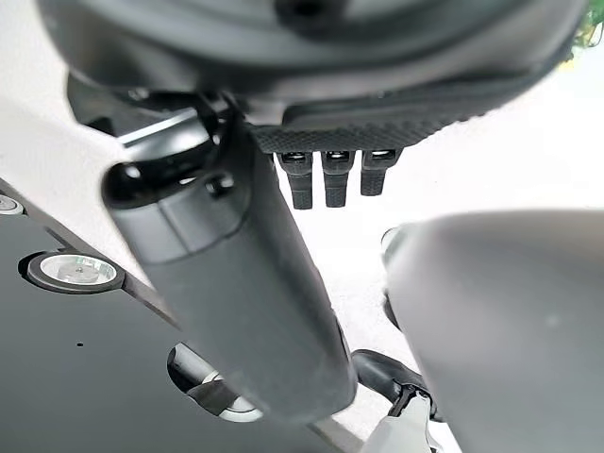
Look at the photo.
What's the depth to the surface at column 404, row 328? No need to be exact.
12 centimeters
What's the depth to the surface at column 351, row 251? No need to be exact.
53 centimeters
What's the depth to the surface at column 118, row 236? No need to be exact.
73 centimeters
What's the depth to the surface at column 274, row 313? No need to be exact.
7 centimeters
